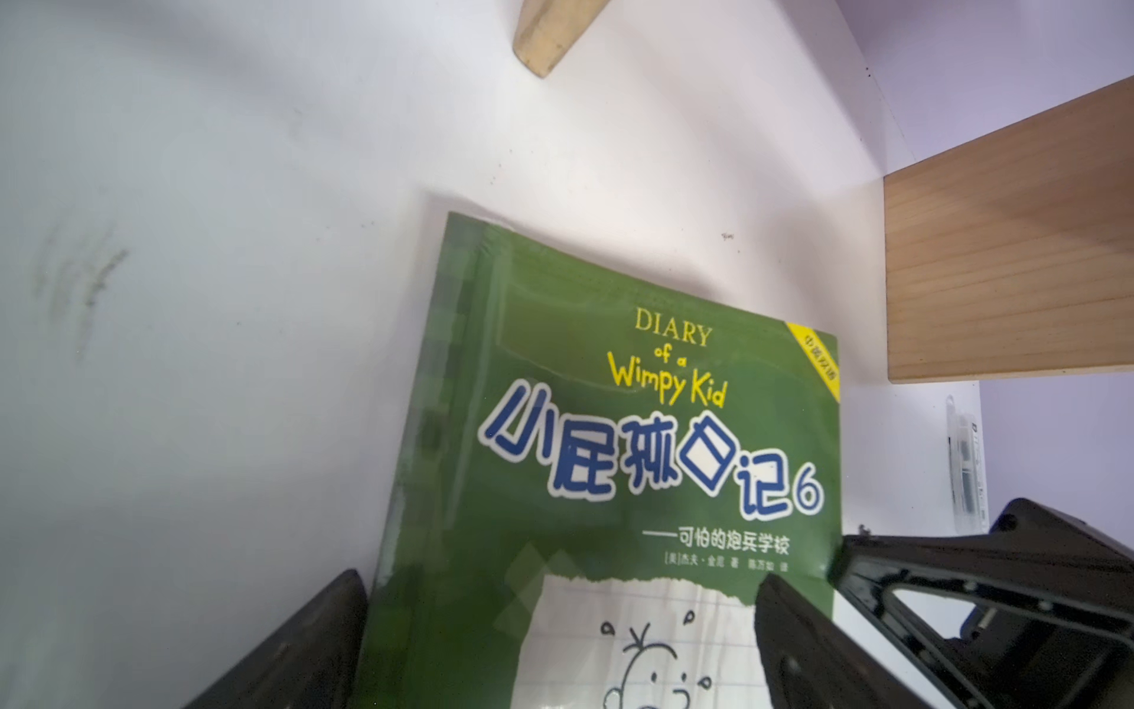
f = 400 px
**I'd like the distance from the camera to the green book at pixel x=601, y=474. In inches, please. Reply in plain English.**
Looks like 4.4 inches.

